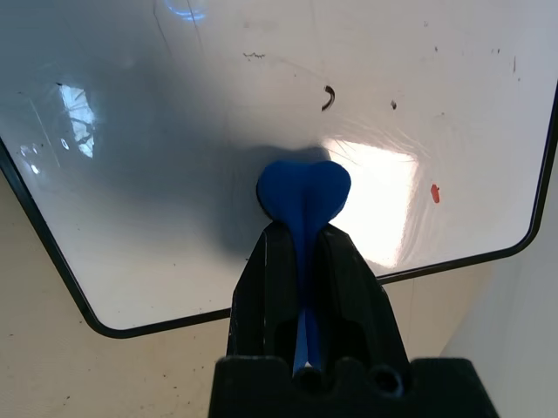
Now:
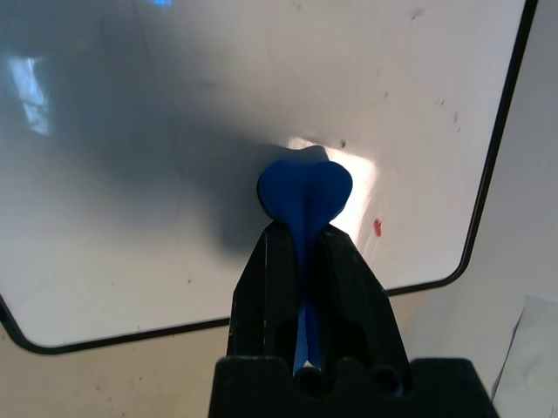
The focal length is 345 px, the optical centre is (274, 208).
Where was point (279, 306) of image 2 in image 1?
on the gripper
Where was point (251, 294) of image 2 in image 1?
on the gripper
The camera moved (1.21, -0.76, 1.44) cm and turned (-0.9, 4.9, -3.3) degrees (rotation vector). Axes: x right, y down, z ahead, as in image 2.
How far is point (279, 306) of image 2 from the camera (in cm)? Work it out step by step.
Match in image 1: it moves with the camera, so can't triangulate
Depth by eye ~ 7.8 cm
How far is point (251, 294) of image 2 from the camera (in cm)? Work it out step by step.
Match in image 1: it moves with the camera, so can't triangulate
Depth by eye ~ 8.2 cm
